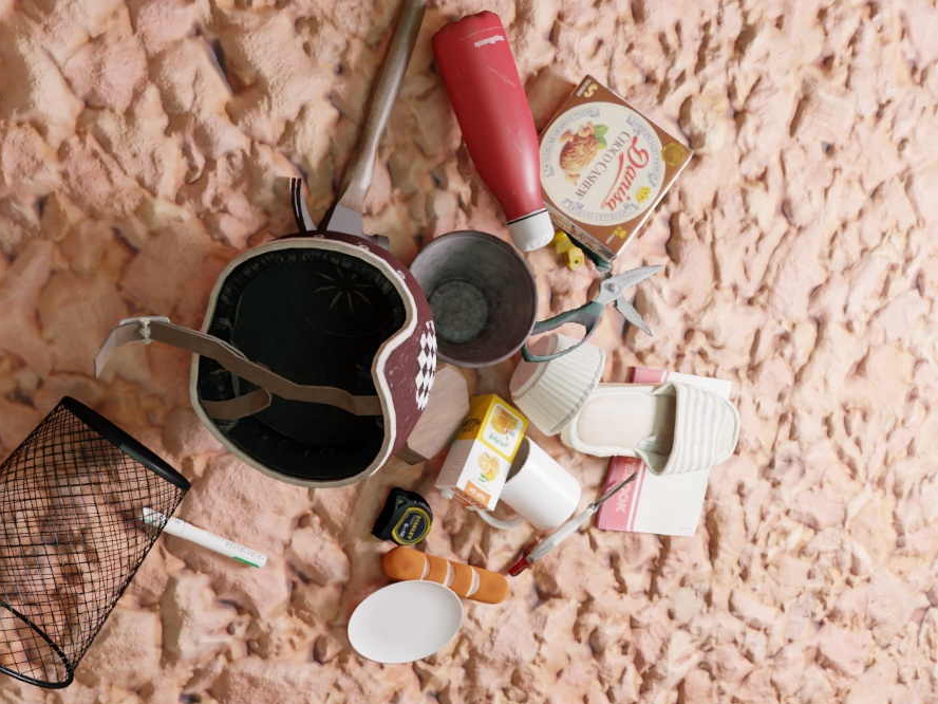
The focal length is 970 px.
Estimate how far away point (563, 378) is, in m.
1.05
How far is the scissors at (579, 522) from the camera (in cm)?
113.9
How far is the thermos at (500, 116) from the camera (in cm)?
99.0
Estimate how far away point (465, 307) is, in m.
1.00
